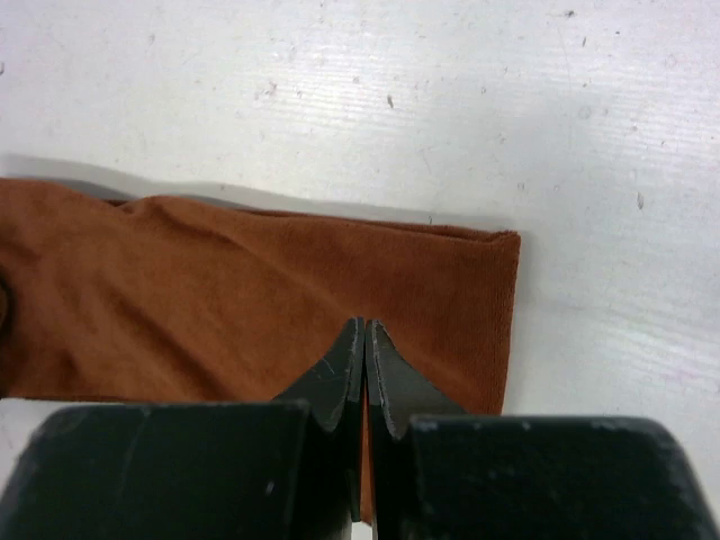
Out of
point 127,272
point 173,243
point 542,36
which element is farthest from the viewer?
point 127,272

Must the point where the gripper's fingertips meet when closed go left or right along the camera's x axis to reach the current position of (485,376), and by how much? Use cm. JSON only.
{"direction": "right", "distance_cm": 5.3}

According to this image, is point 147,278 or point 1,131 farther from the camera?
point 1,131

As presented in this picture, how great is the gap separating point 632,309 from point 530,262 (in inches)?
1.74

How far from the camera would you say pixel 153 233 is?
0.780 ft

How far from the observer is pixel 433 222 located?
0.648 feet

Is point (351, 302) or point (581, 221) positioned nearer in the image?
point (581, 221)

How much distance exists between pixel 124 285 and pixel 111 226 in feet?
0.125

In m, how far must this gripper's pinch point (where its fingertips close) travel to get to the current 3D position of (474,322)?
0.064

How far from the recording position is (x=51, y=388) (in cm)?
29.0

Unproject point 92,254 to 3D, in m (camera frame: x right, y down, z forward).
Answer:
(-0.168, -0.014, 0.267)

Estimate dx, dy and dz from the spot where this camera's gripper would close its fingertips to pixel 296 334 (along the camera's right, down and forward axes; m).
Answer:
(-0.035, 0.011, 0.075)

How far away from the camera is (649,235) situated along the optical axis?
16.8cm

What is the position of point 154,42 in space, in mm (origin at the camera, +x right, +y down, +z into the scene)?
(-110, -120, 224)

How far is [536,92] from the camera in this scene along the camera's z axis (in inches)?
6.65

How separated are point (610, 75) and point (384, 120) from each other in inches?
3.47

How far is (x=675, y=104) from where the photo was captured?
15.4cm

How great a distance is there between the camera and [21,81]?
0.868 feet

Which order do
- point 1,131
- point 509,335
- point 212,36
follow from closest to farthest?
point 509,335, point 212,36, point 1,131

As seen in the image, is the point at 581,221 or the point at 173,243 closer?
the point at 581,221

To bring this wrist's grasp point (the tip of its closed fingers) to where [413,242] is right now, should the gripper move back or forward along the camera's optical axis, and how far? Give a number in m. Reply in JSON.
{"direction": "forward", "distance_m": 0.041}

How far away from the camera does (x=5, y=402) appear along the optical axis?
376 mm

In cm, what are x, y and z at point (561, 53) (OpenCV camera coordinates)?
(7.1, -8.3, 16.2)

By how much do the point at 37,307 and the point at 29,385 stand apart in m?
0.052

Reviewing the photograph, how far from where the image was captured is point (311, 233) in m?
0.204

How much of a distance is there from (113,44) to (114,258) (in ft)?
0.384

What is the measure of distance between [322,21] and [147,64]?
10.3 centimetres
